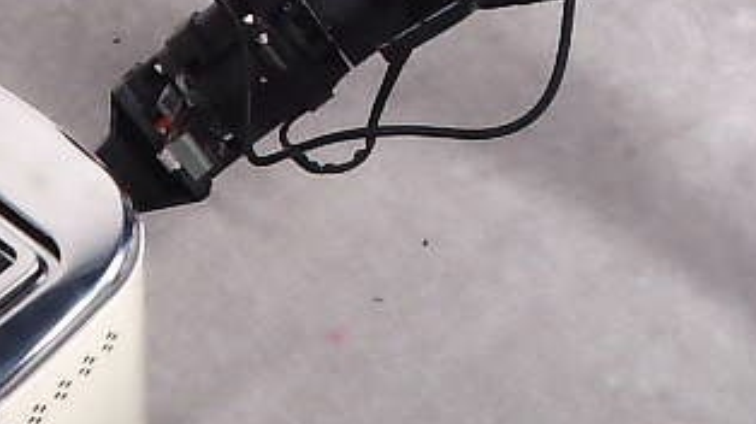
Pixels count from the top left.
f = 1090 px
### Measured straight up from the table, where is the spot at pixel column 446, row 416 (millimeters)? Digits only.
0

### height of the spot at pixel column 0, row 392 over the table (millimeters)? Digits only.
175

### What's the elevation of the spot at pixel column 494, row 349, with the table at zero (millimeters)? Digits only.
0

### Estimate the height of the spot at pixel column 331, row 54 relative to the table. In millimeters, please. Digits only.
167

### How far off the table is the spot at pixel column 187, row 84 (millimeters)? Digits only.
138

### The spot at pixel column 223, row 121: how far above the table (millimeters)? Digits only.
124

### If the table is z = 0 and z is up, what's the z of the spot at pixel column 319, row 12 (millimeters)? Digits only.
185

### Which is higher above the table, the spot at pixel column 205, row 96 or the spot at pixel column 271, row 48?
spot at pixel column 271, row 48

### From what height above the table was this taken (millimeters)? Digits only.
505

